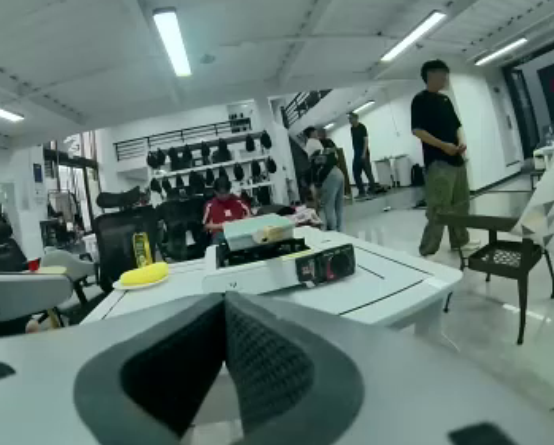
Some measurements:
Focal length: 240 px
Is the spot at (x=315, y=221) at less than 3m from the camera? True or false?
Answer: true
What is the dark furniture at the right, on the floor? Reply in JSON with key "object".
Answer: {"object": "chair"}
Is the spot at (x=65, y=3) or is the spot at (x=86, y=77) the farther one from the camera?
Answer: spot at (x=86, y=77)
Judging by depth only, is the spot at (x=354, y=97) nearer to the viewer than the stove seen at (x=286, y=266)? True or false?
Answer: false
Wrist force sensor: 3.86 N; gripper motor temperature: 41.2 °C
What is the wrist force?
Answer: The wrist force sensor reads 3.86 N.
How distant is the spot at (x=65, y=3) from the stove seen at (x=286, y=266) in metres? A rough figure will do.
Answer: 2.6
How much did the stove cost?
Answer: Can't tell from the photo.
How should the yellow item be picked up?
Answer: Grip it gently around its middle and lift it straight up off the plate.
